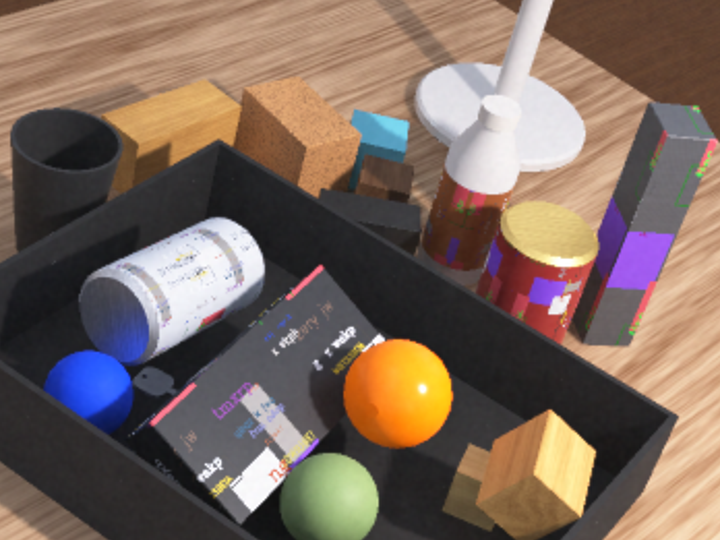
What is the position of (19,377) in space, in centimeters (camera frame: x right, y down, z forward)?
(-20.5, 6.5, 97.9)

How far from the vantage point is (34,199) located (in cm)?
113.4

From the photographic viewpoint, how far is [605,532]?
3.532ft

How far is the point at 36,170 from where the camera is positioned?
1.115m

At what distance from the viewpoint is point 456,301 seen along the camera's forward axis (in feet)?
3.769

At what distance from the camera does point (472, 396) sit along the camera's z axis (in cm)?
116.7

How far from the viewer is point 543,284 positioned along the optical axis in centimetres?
114.7

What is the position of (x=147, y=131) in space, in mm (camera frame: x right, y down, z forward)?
(-162, -106, 1246)

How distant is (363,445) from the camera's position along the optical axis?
1.102 meters

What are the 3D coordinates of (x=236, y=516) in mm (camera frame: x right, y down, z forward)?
(-74, 148, 976)

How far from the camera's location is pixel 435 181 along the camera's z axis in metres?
1.378

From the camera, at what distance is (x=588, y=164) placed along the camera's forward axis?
1452 mm

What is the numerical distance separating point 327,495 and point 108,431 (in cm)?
15.3
